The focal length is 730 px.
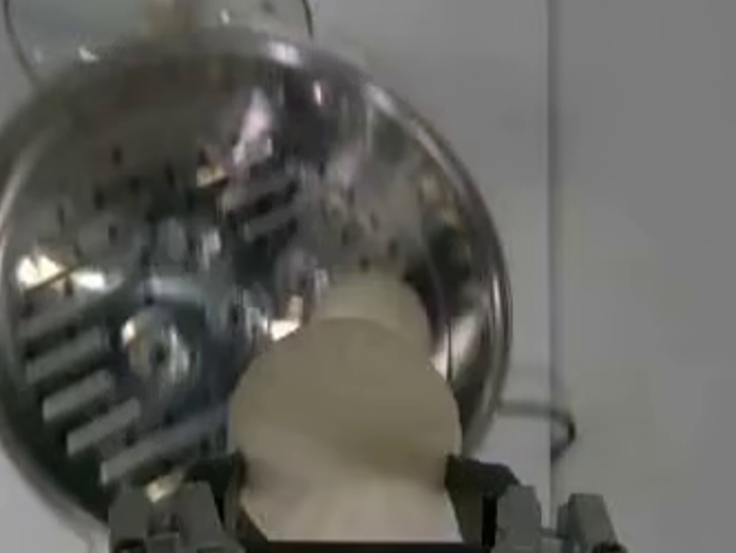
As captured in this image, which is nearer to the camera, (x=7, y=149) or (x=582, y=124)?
(x=7, y=149)

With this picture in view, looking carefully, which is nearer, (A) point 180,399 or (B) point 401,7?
(A) point 180,399

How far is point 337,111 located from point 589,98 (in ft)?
1.246

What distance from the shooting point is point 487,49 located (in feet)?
2.647

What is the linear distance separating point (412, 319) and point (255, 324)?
3.73 inches

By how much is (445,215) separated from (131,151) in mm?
199

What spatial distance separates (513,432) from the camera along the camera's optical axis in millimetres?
639

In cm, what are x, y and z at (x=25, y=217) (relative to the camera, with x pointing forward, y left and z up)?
(39.9, 19.3, 3.3)

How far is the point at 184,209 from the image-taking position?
0.452m

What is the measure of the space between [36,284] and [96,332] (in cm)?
4.3

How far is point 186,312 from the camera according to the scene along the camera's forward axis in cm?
42.7

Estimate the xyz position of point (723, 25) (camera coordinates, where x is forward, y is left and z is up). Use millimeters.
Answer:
(586, -269, 190)

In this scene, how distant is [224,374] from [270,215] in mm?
111

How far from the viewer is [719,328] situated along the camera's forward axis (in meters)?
0.511

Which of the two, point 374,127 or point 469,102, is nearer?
point 374,127

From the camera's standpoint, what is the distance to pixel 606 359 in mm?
618

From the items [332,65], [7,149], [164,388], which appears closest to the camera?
[7,149]

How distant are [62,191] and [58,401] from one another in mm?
126

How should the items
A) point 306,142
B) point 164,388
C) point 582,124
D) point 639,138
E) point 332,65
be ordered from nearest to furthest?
point 164,388 → point 332,65 → point 306,142 → point 639,138 → point 582,124

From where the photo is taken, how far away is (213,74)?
45.0 cm

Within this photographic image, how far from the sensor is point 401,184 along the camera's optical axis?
0.469 meters

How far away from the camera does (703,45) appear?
0.603 m

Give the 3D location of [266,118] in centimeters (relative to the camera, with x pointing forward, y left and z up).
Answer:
(48.1, 6.7, 10.3)
